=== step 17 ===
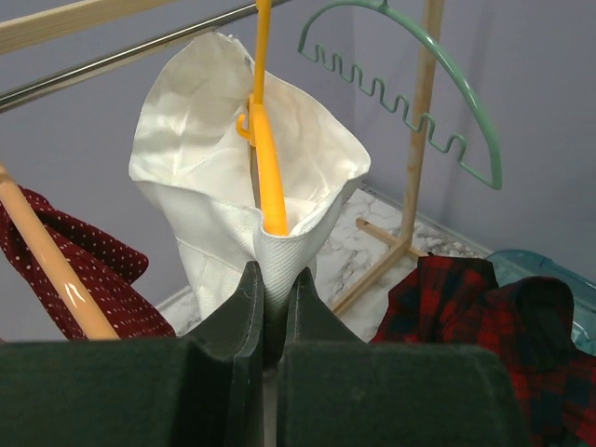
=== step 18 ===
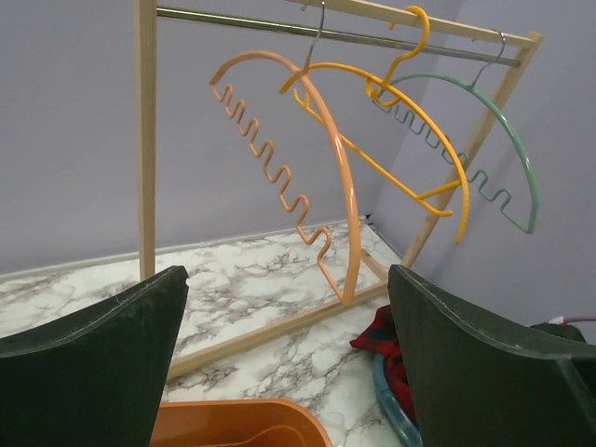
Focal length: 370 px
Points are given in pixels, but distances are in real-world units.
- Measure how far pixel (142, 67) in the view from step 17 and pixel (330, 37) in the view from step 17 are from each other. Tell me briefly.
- roughly 41.0 cm
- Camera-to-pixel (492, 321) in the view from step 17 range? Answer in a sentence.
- It's about 52.3 cm away.
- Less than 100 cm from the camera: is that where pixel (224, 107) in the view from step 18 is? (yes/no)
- yes
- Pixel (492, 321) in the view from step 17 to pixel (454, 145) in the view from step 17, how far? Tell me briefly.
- Estimated: 39.7 cm.
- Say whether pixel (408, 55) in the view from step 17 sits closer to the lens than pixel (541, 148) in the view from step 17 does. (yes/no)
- no
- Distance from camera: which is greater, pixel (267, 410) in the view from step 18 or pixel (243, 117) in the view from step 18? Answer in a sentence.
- Pixel (243, 117) in the view from step 18 is deeper.
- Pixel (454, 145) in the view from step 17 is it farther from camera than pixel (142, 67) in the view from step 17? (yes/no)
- yes
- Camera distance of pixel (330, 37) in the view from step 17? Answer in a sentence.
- That's 77.6 cm.
